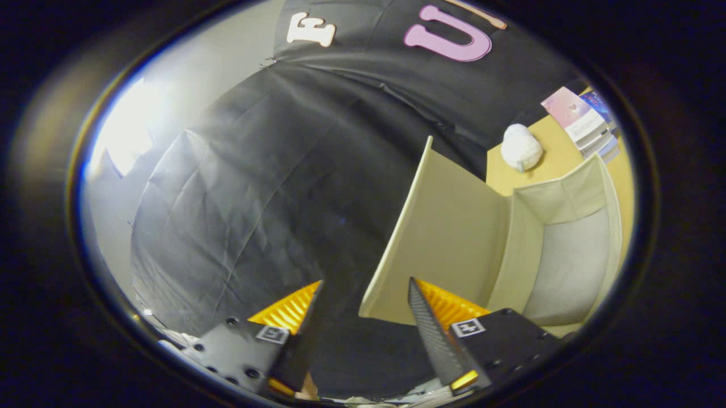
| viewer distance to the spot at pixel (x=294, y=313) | 87 mm |
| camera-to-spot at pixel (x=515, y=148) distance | 384 mm |
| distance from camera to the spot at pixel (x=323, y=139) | 632 mm |
